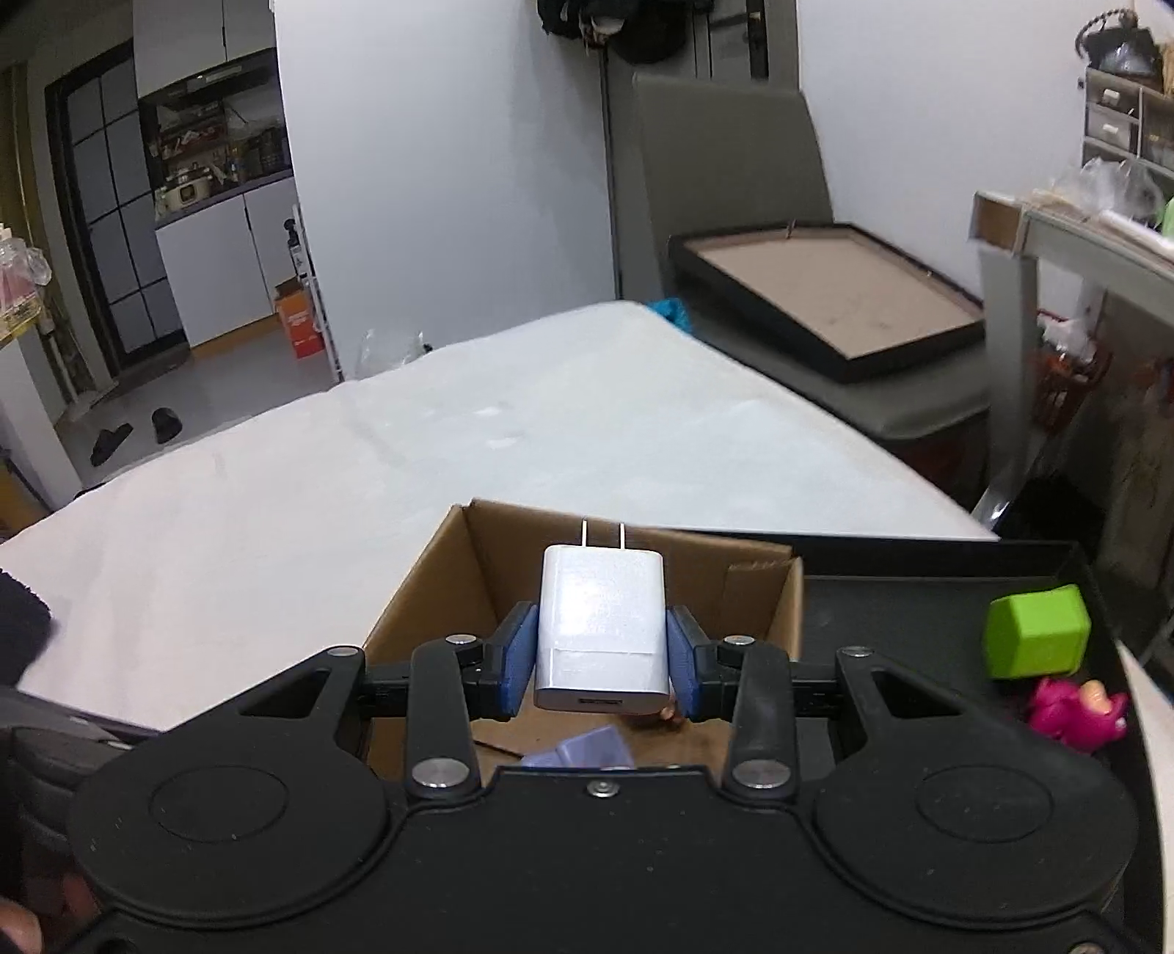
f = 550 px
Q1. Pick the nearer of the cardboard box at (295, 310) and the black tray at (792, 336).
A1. black tray

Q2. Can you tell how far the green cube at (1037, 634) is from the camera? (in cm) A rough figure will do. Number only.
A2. 21

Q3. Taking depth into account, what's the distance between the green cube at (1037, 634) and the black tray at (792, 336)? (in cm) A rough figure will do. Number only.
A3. 43

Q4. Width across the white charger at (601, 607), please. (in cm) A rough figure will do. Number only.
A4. 3

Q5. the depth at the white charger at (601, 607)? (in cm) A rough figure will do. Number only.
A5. 13

